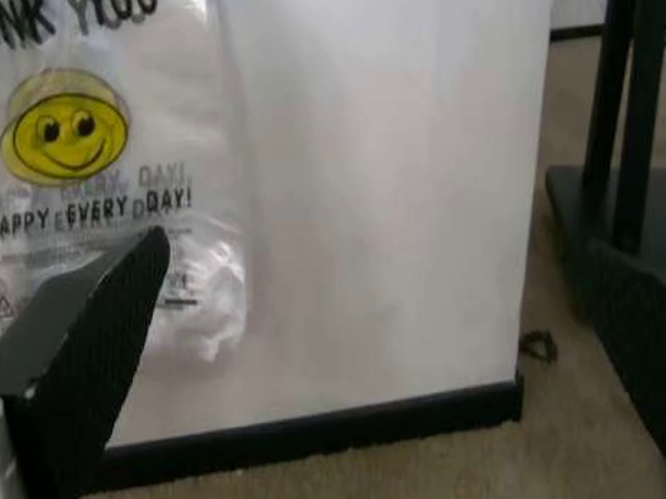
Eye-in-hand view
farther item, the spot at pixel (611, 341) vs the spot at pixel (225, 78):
the spot at pixel (225, 78)
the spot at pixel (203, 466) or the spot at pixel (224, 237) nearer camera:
the spot at pixel (224, 237)
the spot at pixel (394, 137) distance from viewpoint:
509 millimeters
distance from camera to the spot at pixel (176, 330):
452 millimeters
